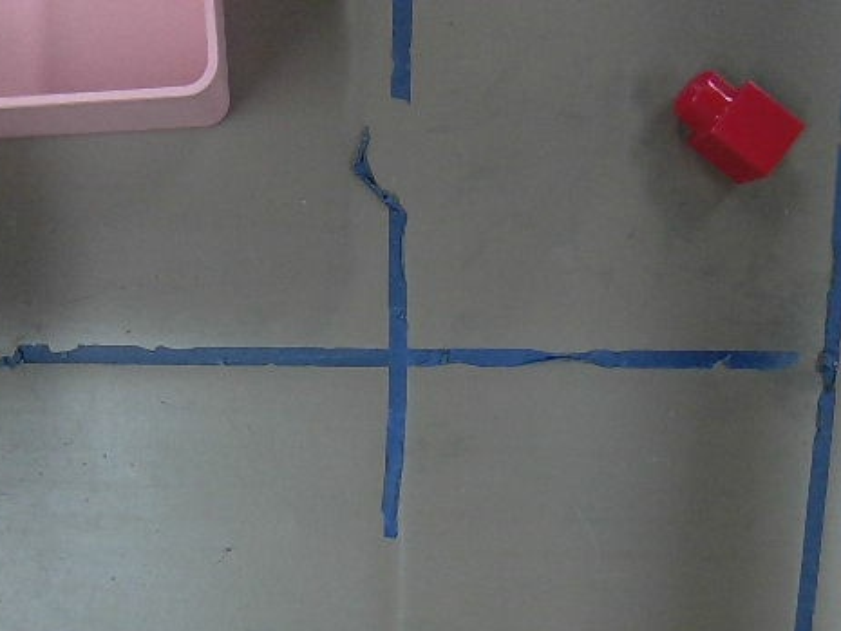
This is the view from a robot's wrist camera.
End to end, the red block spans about fifty-nine millimetres.
